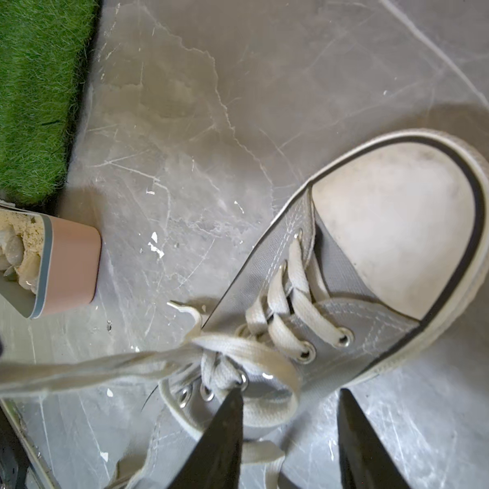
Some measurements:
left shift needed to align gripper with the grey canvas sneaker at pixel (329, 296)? no
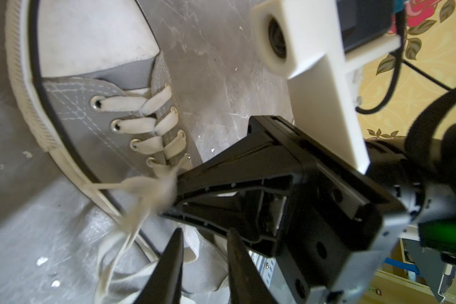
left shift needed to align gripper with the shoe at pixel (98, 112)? yes
